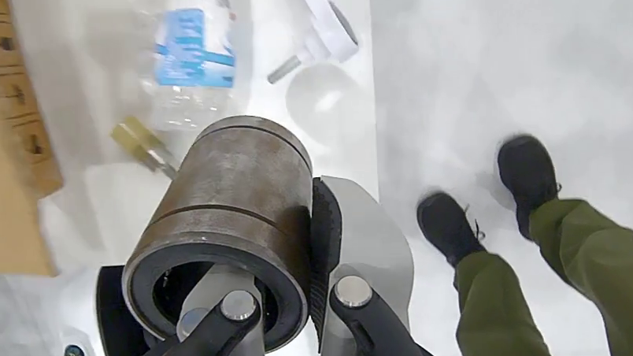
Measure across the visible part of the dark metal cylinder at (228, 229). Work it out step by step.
Physical span ≈ 4.4 cm
Endpoints: (151, 220), (308, 239)
Span in the image = √((308 - 151)² + (239 - 220)²) = 158 px
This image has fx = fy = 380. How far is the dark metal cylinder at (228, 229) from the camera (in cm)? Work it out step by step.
Distance = focal length × physical span / span in the image = 380 × 4.4 / 158 = 10.6 cm
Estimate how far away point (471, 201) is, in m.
0.94
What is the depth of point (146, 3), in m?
0.27
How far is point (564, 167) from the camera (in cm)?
89.0
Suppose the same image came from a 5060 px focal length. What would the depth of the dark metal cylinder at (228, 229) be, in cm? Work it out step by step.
Distance = focal length × physical span / span in the image = 5060 × 4.4 / 158 = 140.9 cm
